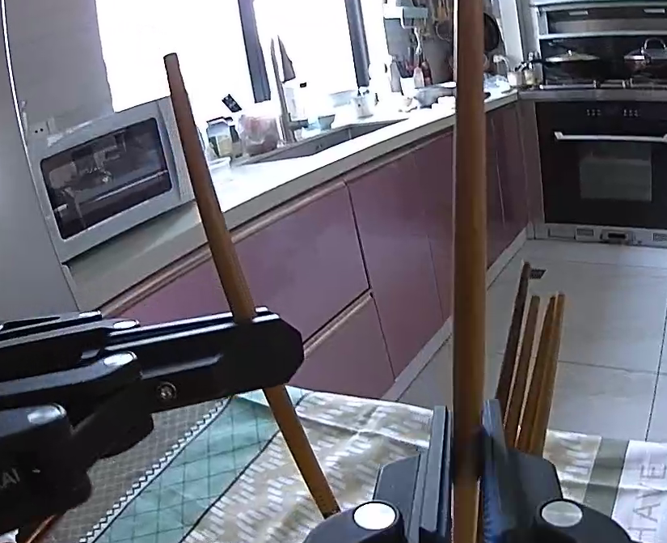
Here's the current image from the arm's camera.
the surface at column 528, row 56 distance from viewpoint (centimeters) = 246
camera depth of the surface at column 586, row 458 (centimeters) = 31
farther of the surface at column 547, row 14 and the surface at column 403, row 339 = surface at column 547, row 14
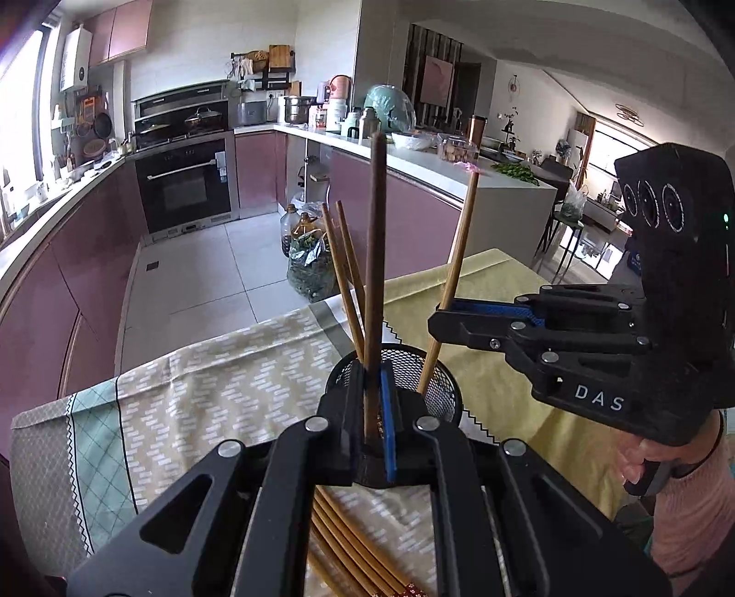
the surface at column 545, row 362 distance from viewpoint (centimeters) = 9
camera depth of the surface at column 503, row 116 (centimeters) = 356
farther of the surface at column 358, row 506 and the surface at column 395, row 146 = surface at column 395, row 146
